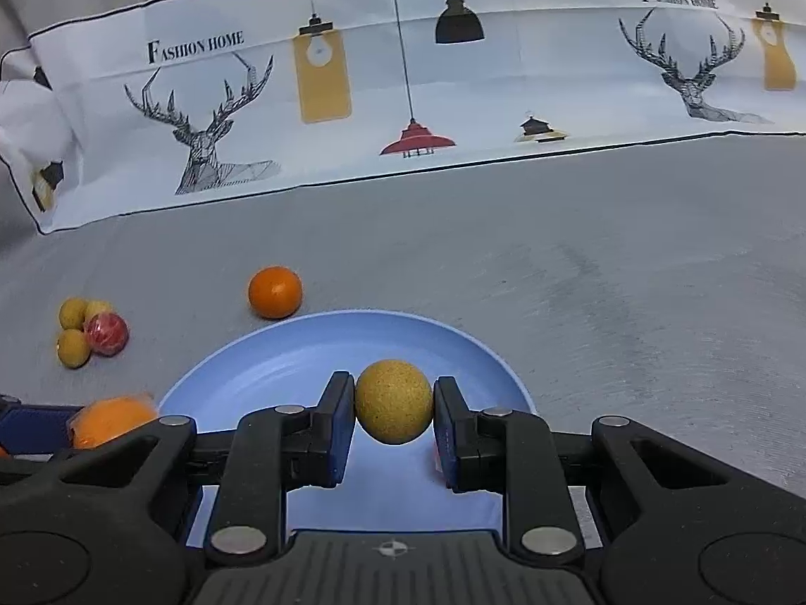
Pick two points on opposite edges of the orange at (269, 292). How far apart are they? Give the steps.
Physical size ~ 3.9 cm
Edge pixels: (248, 292), (302, 292)
Size in the image = 302 - 248 = 54 px
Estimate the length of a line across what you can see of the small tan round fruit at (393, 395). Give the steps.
Physical size ~ 2.3 cm
Edge pixels: (393, 359), (393, 444)
Size in the image = 444 - 359 = 85 px
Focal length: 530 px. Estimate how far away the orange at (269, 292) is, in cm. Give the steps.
Depth = focal length * physical size / size in the image = 530 * 3.9 / 54 = 38.3 cm
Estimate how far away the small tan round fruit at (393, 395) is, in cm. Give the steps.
Depth = focal length * physical size / size in the image = 530 * 2.3 / 85 = 14.3 cm
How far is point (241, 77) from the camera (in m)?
0.600
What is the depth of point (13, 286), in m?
0.438
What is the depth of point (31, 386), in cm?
31.4
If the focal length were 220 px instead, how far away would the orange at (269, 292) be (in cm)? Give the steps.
Depth = focal length * physical size / size in the image = 220 * 3.9 / 54 = 15.9 cm
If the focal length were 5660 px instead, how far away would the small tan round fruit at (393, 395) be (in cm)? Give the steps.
Depth = focal length * physical size / size in the image = 5660 * 2.3 / 85 = 153.2 cm
